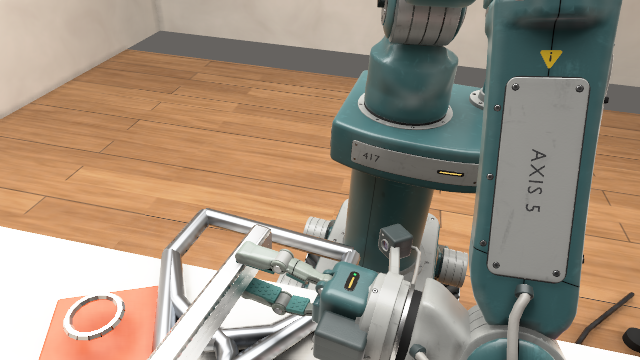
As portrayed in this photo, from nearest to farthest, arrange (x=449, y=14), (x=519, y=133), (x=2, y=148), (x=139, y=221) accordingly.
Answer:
(x=519, y=133)
(x=449, y=14)
(x=139, y=221)
(x=2, y=148)

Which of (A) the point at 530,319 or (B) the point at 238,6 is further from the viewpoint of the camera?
(B) the point at 238,6

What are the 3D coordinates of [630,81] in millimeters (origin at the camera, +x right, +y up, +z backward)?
(2248, 713, -3107)

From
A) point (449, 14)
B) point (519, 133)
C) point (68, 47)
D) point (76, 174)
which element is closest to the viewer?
point (519, 133)

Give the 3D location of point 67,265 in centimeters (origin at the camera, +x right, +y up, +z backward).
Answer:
(-26.6, -9.0, -45.1)

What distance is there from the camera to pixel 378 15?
322.4 cm

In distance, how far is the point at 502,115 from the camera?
10.33 inches

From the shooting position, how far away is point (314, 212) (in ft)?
5.94

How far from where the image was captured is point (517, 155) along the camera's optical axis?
0.26 metres

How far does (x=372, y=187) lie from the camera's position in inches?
31.64

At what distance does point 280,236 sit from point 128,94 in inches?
99.06

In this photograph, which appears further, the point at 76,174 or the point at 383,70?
the point at 76,174

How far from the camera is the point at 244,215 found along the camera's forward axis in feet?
5.82

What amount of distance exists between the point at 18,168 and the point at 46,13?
3.570 ft

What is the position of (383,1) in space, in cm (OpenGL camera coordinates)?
(9.6, 27.1, -65.2)

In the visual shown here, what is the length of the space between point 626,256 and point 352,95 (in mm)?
1514

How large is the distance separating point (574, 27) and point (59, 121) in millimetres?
2622

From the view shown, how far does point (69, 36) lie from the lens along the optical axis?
2.71 metres

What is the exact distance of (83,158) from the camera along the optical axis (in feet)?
6.76

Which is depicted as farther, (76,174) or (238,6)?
(238,6)

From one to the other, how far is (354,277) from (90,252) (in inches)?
12.38

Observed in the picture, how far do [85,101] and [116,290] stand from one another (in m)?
2.49

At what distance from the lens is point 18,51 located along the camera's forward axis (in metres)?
2.37
